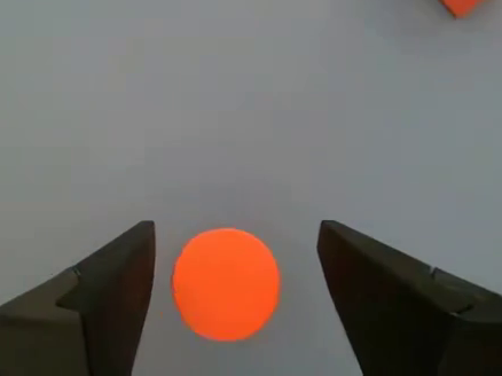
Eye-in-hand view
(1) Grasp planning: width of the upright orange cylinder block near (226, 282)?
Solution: Approx. 2.8 cm.
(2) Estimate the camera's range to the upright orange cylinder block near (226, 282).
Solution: Approx. 9.4 cm.
